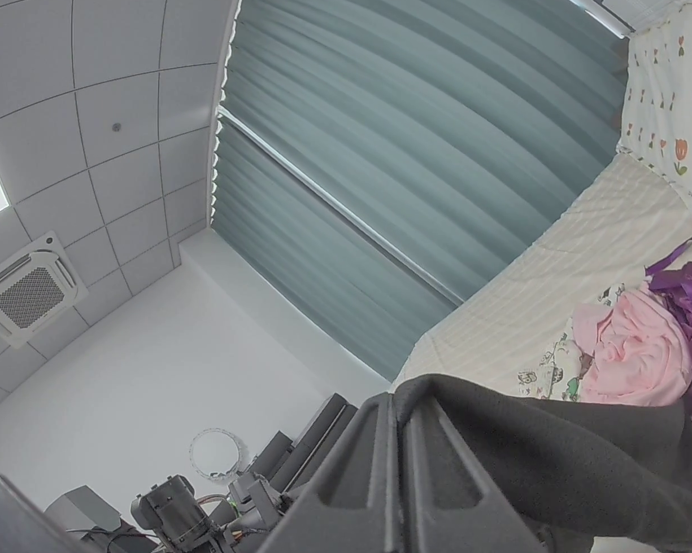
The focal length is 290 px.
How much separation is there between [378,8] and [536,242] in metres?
1.48

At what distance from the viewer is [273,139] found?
2.13 metres

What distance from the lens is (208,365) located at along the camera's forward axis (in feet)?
9.87

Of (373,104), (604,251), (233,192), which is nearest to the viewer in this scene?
(604,251)

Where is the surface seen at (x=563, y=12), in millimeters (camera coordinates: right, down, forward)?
(924, -1158, 747)

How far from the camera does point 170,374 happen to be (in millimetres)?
2841

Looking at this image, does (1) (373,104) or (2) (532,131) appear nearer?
(2) (532,131)

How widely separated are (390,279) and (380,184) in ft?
2.47

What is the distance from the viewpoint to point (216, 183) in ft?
9.63

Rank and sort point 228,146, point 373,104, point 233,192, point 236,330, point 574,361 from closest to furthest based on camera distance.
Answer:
point 574,361
point 373,104
point 228,146
point 233,192
point 236,330

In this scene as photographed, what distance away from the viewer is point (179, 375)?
2867mm

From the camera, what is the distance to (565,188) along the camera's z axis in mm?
1200

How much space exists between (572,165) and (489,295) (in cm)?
79.3

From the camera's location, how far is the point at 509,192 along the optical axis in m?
1.39

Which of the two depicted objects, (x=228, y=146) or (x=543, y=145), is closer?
(x=543, y=145)

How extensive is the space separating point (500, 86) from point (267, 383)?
128.35 inches

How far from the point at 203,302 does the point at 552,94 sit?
12.189 ft

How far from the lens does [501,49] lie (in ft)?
3.29

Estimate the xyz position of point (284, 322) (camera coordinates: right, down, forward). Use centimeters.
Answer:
(-66.4, 49.7, 316.6)

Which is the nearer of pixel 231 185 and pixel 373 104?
pixel 373 104

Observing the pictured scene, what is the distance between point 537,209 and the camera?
134.6 cm

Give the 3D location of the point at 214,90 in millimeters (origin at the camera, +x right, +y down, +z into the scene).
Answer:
(-1176, -1539, 2137)

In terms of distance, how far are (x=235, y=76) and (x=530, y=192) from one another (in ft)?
7.64
